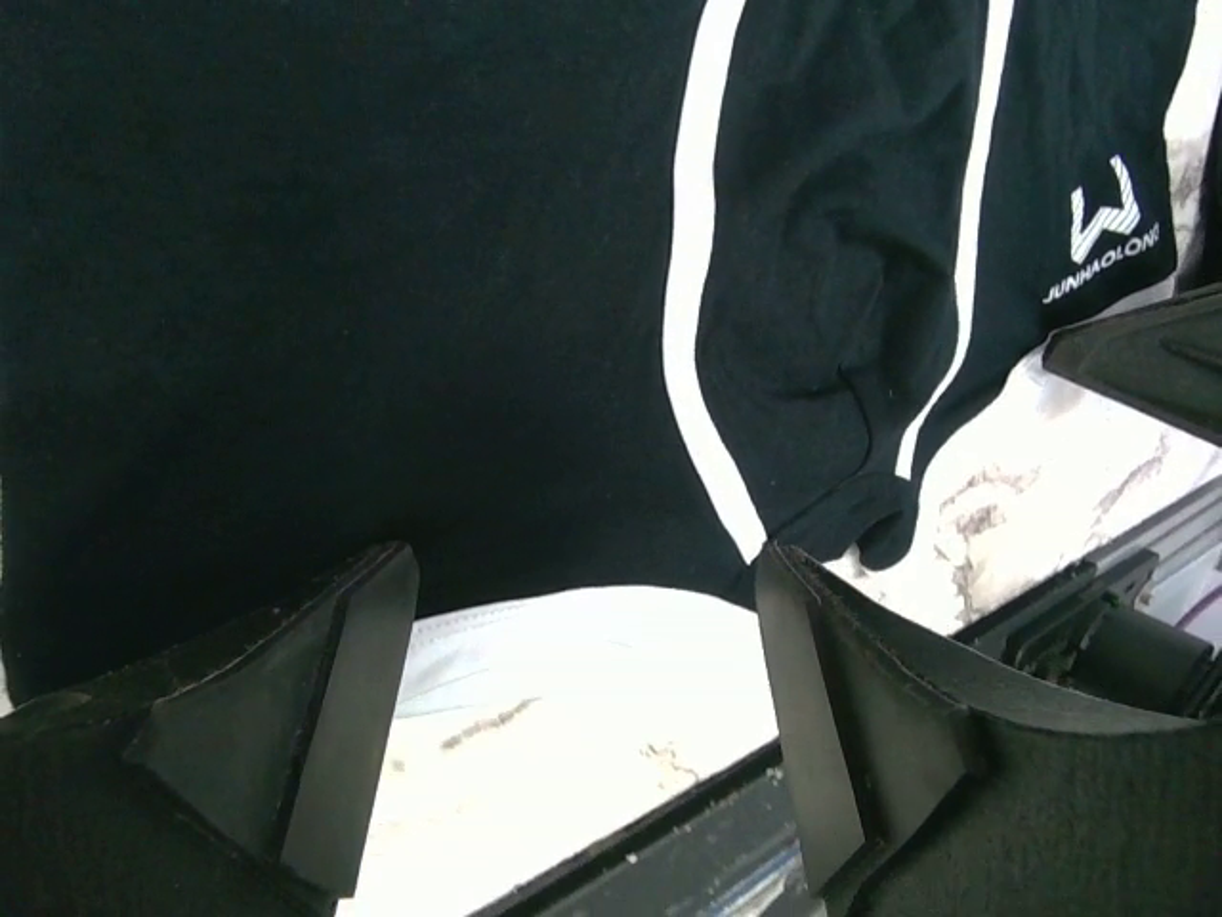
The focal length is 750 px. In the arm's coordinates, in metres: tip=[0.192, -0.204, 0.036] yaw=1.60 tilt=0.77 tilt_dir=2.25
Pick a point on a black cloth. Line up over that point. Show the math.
Black cloth: at (363, 276)
Spot straight below the gripper: (520, 515)
Error right in the image: about -0.026 m
Error up in the image: about 0.056 m
Image right, in the arm's axes = (cos(yaw), sin(yaw)) = (cos(1.60), sin(1.60)) = (-0.029, 1.000)
Image up, in the arm's axes = (-sin(yaw), cos(yaw)) = (-1.000, -0.029)
Move = error right * image right + error up * image up = -0.026 * (-0.029, 1.000) + 0.056 * (-1.000, -0.029) = (-0.055, -0.028) m
New position = tip + move = (0.192, -0.204) + (-0.055, -0.028) = (0.137, -0.232) m
Distance to move = sqrt((-0.055)^2 + (-0.028)^2) = 0.062 m
Already lined up (within 0.02 m)? 0.062 >= 0.02, so no
